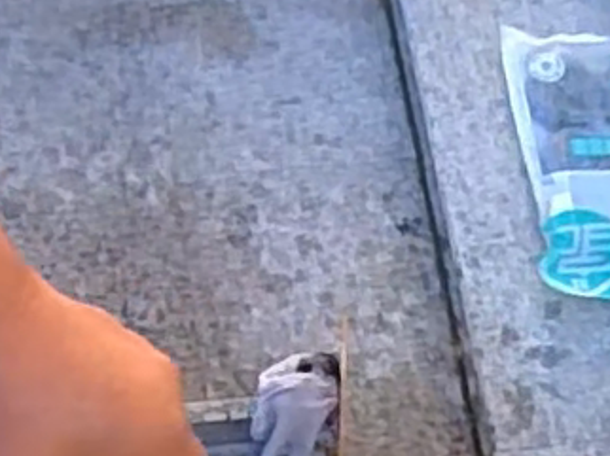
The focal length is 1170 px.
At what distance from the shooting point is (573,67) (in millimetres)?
1382

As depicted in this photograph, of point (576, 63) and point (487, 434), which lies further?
point (576, 63)

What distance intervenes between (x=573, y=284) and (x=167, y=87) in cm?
50.5

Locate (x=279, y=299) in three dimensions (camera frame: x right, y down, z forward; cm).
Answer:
(-2.9, 8.0, 130.6)

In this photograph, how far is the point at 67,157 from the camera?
51.34 inches

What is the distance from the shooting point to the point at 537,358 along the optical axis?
49.74 inches

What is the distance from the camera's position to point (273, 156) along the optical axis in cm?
136.5

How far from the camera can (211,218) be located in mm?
1319

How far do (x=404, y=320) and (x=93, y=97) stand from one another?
1.431 feet

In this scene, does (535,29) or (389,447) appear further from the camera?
(535,29)

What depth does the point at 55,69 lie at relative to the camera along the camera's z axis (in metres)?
1.338

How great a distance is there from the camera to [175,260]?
128.9 centimetres

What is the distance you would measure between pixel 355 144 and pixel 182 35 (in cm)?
24.2

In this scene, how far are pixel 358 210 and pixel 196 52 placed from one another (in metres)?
0.269

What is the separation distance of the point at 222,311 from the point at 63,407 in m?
0.900

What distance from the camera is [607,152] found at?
1343 mm

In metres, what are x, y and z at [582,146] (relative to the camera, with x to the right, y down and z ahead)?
(0.307, -0.090, 1.342)

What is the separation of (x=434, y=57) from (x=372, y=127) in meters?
0.108

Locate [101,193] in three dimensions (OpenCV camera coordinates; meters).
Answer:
(-0.227, -0.038, 1.298)

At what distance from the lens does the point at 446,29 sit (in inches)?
55.00
